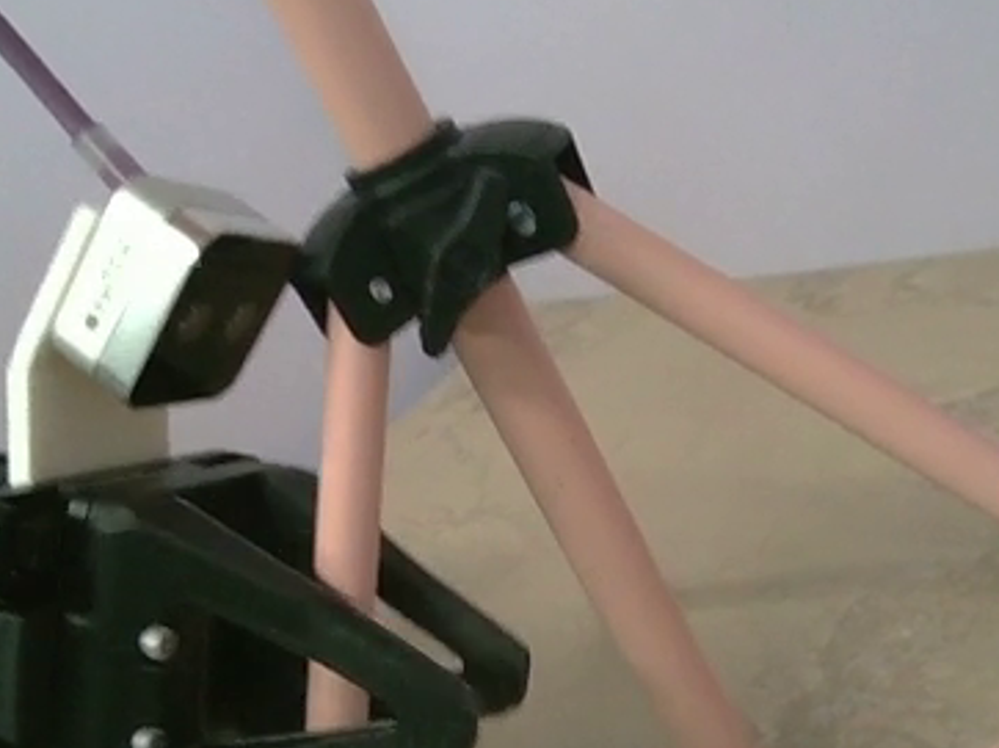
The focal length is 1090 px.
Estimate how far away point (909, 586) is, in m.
0.441
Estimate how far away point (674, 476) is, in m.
0.605
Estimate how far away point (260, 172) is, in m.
0.864
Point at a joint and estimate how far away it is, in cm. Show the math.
Location: (431, 224)
Endpoints: (389, 162), (492, 285)
Apparent size = √((492 - 389)² + (285 - 162)²) = 160 px
Actual size ≈ 3.1 cm
Distance = focal length × actual size / apparent size = 1090 × 3.1 / 160 = 21.1 cm
